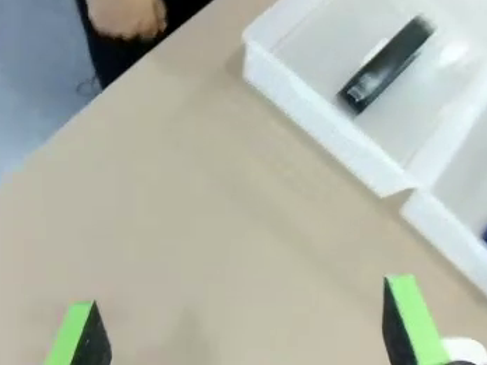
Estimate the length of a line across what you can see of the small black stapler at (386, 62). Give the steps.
Physical size ~ 3.5 cm
Endpoints: (375, 52), (400, 75)
Size in pixels = sqrt((400 - 375)**2 + (75 - 52)**2) = 34 px
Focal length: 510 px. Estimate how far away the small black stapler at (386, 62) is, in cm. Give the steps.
Depth = focal length * physical size / size in pixels = 510 * 3.5 / 34 = 52.5 cm
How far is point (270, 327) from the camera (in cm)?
43.7
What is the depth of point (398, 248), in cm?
47.5
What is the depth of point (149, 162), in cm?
47.9
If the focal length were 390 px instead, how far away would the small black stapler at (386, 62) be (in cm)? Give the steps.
Depth = focal length * physical size / size in pixels = 390 * 3.5 / 34 = 40.1 cm
